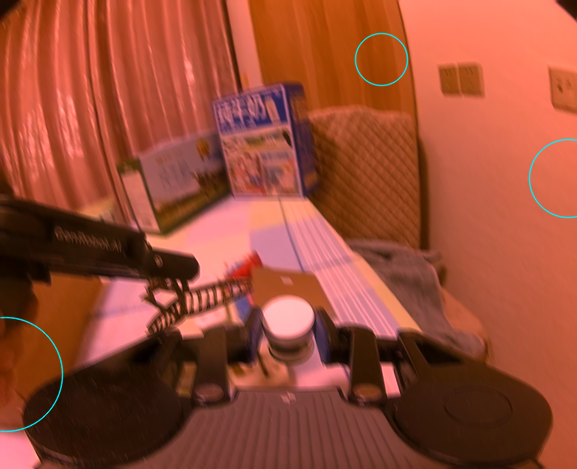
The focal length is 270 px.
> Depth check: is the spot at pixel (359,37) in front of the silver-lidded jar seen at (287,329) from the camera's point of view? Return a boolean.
False
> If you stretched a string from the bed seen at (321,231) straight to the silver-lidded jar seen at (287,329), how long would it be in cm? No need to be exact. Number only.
38
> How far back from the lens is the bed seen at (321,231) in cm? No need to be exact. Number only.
49
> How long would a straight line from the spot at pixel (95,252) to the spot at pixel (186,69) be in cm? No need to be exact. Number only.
155
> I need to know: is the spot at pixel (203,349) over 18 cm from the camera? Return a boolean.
False
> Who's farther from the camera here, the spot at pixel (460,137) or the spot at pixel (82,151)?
spot at pixel (82,151)
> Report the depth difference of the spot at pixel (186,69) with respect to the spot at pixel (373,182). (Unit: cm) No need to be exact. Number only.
40
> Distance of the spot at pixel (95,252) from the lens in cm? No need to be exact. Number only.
9
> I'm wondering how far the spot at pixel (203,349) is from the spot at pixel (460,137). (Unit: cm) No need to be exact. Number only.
82
